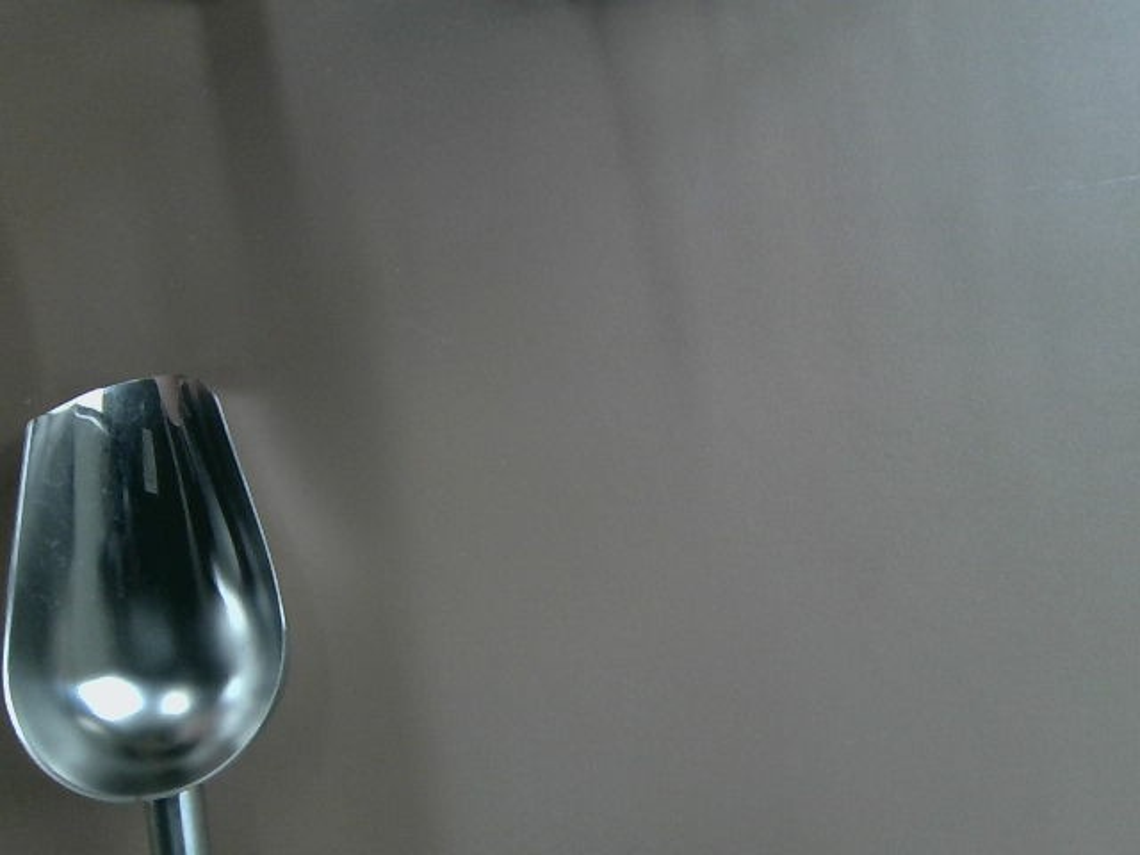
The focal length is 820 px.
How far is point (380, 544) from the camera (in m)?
0.33
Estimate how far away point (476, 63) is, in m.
0.32
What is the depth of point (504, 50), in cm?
32.4
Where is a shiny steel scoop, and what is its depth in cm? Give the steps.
Location: (143, 626)
Edges: (137, 798), (157, 378)
Size in pixels = √((157 - 137)² + (798 - 378)²) = 420 px
Real size ≈ 14.9 cm
Depth = focal length · real size / size in pixels = 820 · 14.9 / 420 = 29.1 cm
